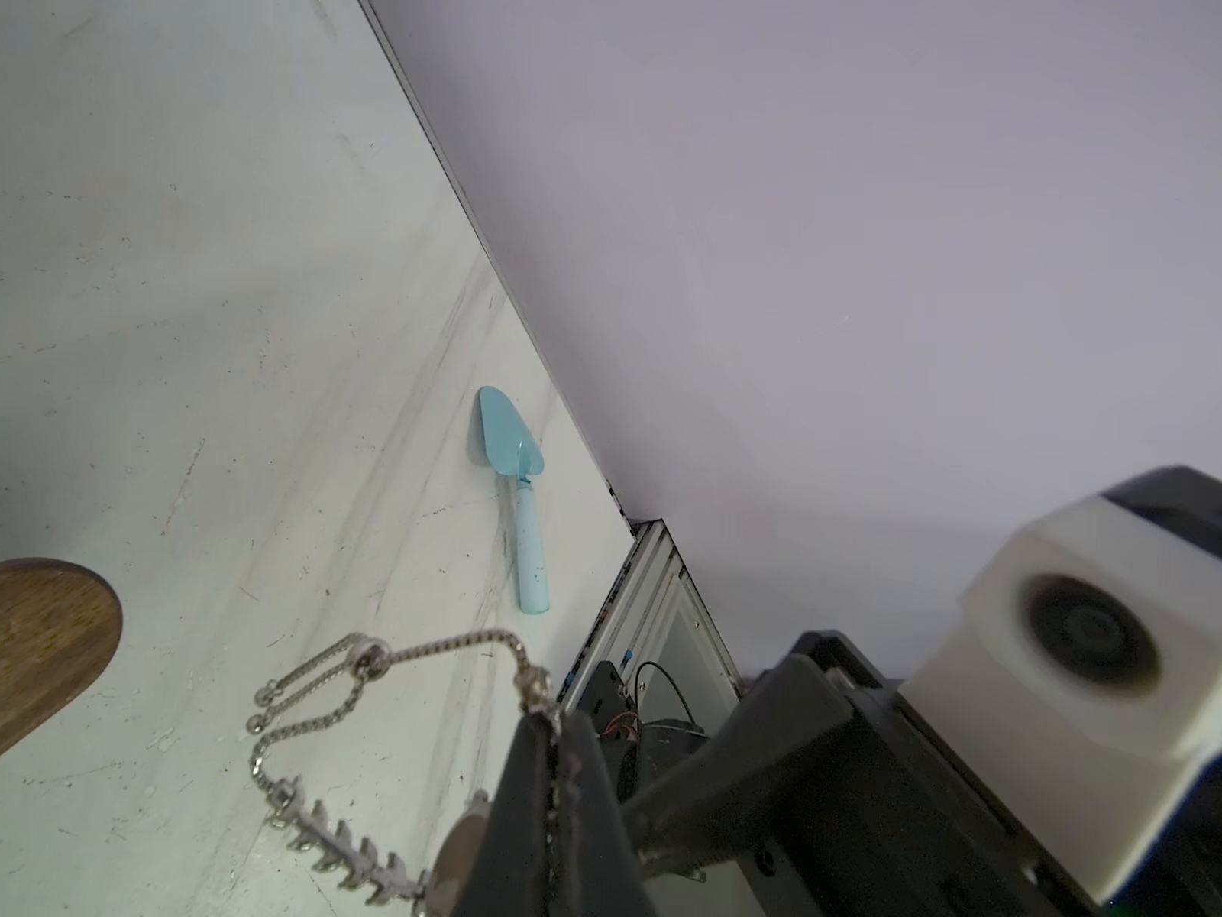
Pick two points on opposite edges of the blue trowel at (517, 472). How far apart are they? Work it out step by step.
Real size: about 19.4 cm
Edge pixels: (500, 391), (548, 608)
Apparent size = sqrt((548 - 500)^2 + (608 - 391)^2) = 222 px
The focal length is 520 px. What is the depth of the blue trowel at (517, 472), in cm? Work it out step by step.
Depth = focal length * real size / apparent size = 520 * 19.4 / 222 = 45.4 cm
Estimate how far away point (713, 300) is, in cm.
52.7
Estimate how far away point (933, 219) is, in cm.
42.2
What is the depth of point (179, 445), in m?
0.289
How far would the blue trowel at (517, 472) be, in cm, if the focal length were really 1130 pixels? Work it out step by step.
Depth = focal length * real size / apparent size = 1130 * 19.4 / 222 = 98.7 cm
